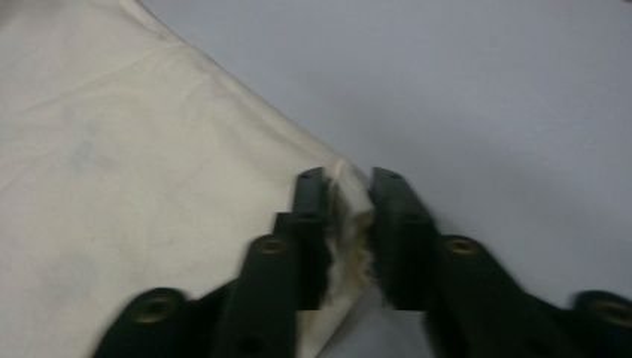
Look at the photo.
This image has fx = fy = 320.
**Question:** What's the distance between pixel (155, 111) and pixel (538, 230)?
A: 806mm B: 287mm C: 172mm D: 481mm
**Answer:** C: 172mm

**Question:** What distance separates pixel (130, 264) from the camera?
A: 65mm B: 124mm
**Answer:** B: 124mm

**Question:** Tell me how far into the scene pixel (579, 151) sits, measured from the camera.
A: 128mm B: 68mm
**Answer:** A: 128mm

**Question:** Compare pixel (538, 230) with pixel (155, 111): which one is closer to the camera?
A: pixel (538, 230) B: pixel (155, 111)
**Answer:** A: pixel (538, 230)

